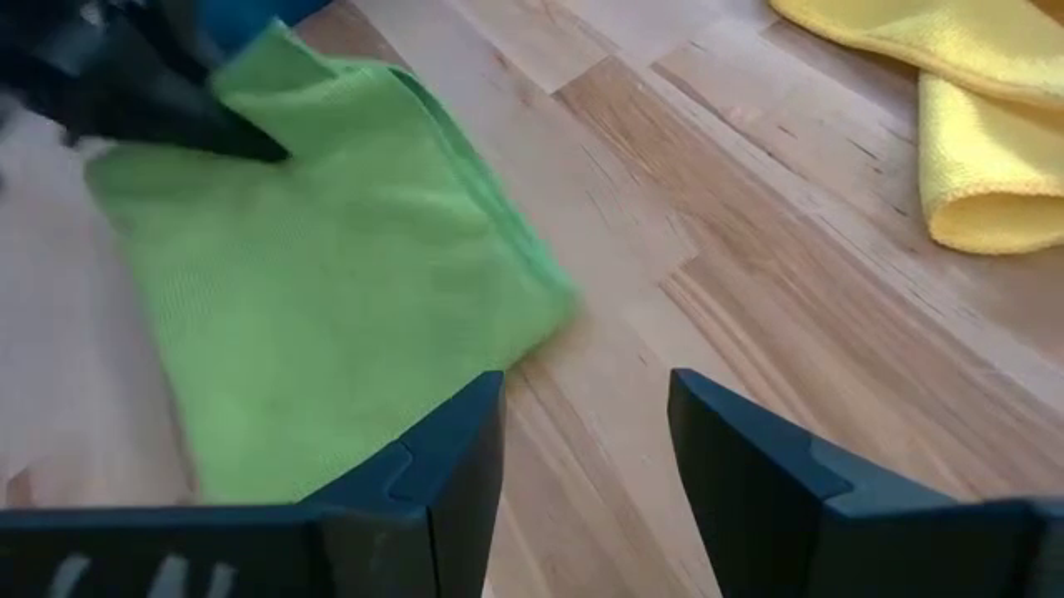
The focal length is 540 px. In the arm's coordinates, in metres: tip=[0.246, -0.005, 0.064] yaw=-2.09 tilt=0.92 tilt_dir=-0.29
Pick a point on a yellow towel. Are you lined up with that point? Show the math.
Yellow towel: pixel (985, 44)
Going straight down, the gripper lands at: (644, 474)
Error right in the picture ≈ 0.141 m
Error up in the picture ≈ 0.143 m
Picture right, in the arm's axes = (cos(yaw), sin(yaw)) = (cos(-2.09), sin(-2.09)) = (-0.496, -0.868)
Picture up, in the arm's axes = (-sin(yaw), cos(yaw)) = (0.868, -0.496)
Move = error right × picture right + error up × picture up = 0.141 × (-0.496, -0.868) + 0.143 × (0.868, -0.496) = (0.054, -0.193) m
Goal = tip + move = (0.246, -0.005) + (0.054, -0.193) = (0.300, -0.198) m
Length of the move = √(0.054² + (-0.193)²) = 0.200 m
Lined up (within 0.02 m)? 0.200 ≥ 0.02, so no
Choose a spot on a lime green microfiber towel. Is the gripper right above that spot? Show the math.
Lime green microfiber towel: pixel (353, 281)
Going straight down, the gripper lands at: (644, 474)
Error right in the picture ≈ -0.112 m
Error up in the picture ≈ 0.083 m
Picture right, in the arm's axes = (cos(yaw), sin(yaw)) = (cos(-2.09), sin(-2.09)) = (-0.496, -0.868)
Picture up, in the arm's axes = (-sin(yaw), cos(yaw)) = (0.868, -0.496)
Move = error right × picture right + error up × picture up = -0.112 × (-0.496, -0.868) + 0.083 × (0.868, -0.496) = (0.128, 0.056) m
Goal = tip + move = (0.246, -0.005) + (0.128, 0.056) = (0.374, 0.051) m
Length of the move = √(0.128² + 0.056²) = 0.140 m
Lined up (within 0.02 m)? 0.140 ≥ 0.02, so no
